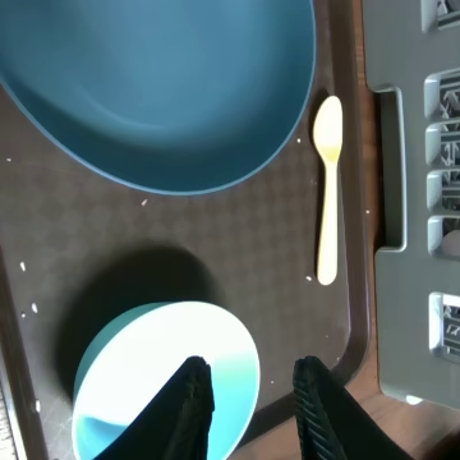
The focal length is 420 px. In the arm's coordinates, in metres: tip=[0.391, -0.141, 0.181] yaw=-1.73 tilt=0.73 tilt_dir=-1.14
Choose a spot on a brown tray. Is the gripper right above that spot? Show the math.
Brown tray: at (87, 247)
Going straight down, the gripper lands at: (59, 268)
Gap right in the image ~ 0.015 m
Gap up in the image ~ 0.012 m
Image right, in the arm's axes = (cos(yaw), sin(yaw)) = (cos(-1.73), sin(-1.73)) = (-0.159, -0.987)
Image up, in the arm's axes = (-sin(yaw), cos(yaw)) = (0.987, -0.159)
Move = gap right * image right + gap up * image up = 0.015 * (-0.159, -0.987) + 0.012 * (0.987, -0.159) = (0.009, -0.017) m
Target = tip + move = (0.391, -0.141) + (0.009, -0.017) = (0.400, -0.158) m
Distance to move = sqrt(0.009**2 + (-0.017)**2) = 0.019 m
Lined up (within 0.02 m)? 0.019 < 0.02, so yes
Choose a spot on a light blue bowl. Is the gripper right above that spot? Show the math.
Light blue bowl: at (164, 332)
Going straight down, the gripper lands at: (59, 268)
Gap right in the image ~ 0.060 m
Gap up in the image ~ -0.046 m
Image right, in the arm's axes = (cos(yaw), sin(yaw)) = (cos(-1.73), sin(-1.73)) = (-0.159, -0.987)
Image up, in the arm's axes = (-sin(yaw), cos(yaw)) = (0.987, -0.159)
Move = gap right * image right + gap up * image up = 0.060 * (-0.159, -0.987) + (-0.046) * (0.987, -0.159) = (-0.055, -0.052) m
Target = tip + move = (0.391, -0.141) + (-0.055, -0.052) = (0.336, -0.193) m
Distance to move = sqrt((-0.055)**2 + (-0.052)**2) = 0.076 m
Lined up (within 0.02 m)? 0.076 >= 0.02, so no
